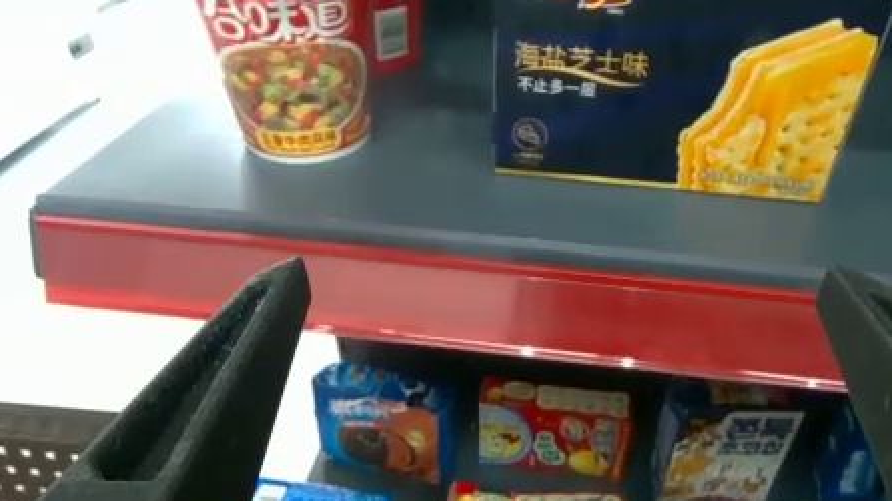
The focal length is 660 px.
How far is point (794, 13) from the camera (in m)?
0.25
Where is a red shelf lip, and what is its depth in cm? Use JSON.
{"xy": [704, 329], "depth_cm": 25.9}
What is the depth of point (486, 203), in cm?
28.8
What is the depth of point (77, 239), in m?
0.29
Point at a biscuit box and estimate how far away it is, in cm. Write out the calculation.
Pixel: (682, 59)
Opposite edges: (496, 77), (866, 77)
Size in pixels = 866 - 496 = 370 px
True size ≈ 15.0 cm
Distance from the camera = focal length × true size / size in pixels = 660 × 15.0 / 370 = 26.8 cm
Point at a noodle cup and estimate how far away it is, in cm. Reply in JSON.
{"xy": [281, 1], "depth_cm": 26.6}
